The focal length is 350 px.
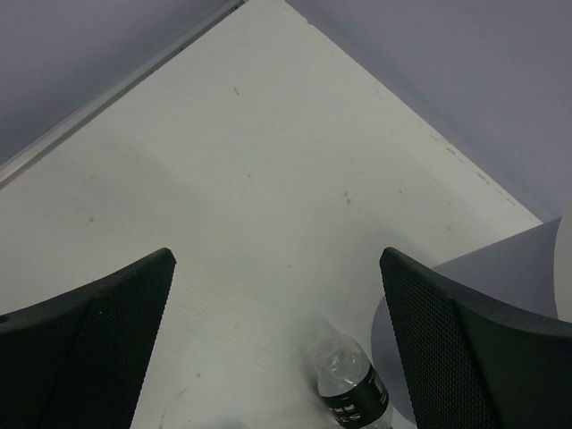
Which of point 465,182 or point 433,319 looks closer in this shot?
point 433,319

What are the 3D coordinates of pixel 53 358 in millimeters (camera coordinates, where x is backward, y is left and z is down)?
(-78, 54, 32)

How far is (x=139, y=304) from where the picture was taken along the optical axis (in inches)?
4.74

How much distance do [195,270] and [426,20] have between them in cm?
49.0

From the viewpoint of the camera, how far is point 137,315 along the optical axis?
0.119m

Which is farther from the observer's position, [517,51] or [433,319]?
[517,51]

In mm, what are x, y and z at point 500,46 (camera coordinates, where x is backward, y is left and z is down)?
(-496, -300, -247)

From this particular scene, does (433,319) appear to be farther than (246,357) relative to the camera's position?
No

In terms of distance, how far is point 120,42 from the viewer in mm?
424

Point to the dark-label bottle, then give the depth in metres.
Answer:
(353, 389), 0.334 metres

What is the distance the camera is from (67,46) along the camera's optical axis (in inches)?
14.08

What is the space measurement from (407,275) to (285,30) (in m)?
0.544

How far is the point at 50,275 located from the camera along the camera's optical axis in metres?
0.328

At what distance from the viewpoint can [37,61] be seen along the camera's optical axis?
13.26 inches

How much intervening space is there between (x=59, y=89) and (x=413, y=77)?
0.522 meters

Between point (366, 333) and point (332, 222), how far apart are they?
14.6cm

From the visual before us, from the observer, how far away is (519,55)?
1.617 feet

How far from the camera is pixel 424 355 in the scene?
4.08 inches
